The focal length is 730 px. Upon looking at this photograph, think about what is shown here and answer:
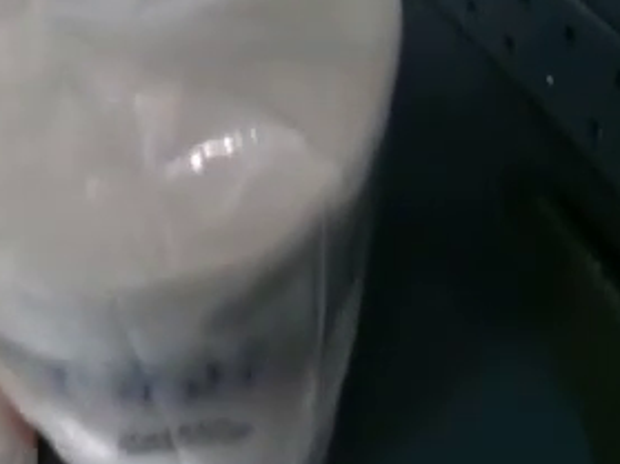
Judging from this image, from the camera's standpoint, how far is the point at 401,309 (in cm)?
25.4

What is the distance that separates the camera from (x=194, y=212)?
0.273 feet

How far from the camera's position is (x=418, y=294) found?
258mm

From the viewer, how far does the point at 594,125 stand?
288mm

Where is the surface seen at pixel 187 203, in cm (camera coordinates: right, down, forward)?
(-1.4, -0.3, 8.3)

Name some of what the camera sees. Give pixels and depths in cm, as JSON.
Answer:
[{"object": "pack", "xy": [141, 254], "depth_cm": 8.1}]

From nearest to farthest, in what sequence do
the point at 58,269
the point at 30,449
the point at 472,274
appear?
the point at 58,269 < the point at 30,449 < the point at 472,274

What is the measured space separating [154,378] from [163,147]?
34 millimetres

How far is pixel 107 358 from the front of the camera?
0.309ft

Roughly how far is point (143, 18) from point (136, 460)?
0.266 feet

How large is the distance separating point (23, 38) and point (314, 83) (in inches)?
1.45

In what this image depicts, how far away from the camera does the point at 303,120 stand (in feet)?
0.290

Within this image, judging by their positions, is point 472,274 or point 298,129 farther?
point 472,274

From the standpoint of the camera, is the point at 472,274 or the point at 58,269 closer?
the point at 58,269

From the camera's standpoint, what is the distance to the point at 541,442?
0.761ft

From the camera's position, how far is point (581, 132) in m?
0.292

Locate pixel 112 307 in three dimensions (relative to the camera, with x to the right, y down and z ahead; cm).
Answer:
(-2.3, 0.9, 8.3)

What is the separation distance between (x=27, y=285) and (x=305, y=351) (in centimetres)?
4.7
